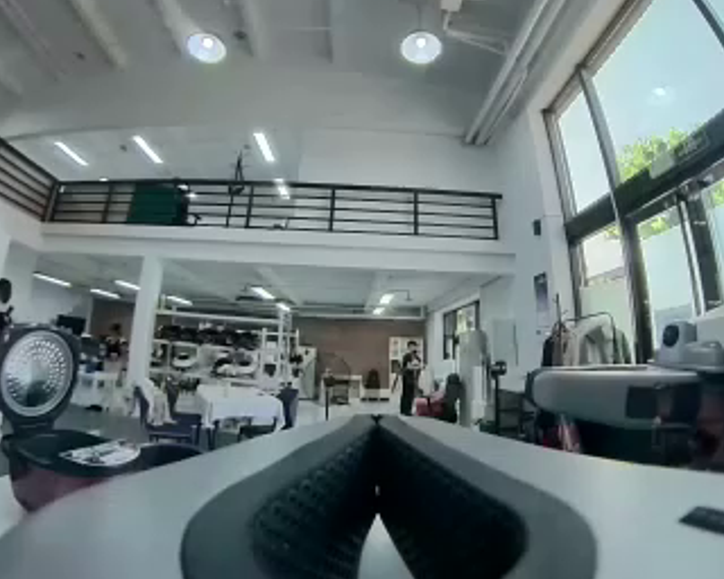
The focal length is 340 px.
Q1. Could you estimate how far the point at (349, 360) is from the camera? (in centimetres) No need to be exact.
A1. 879 cm.

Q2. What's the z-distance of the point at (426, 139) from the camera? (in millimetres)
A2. 5530 mm.

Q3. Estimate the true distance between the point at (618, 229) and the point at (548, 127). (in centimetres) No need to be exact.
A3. 205 cm.

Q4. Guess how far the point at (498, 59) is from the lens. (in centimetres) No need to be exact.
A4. 474 cm.

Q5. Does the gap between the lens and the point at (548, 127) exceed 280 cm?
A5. Yes.

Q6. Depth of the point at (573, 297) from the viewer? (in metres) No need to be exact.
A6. 3.86 m.

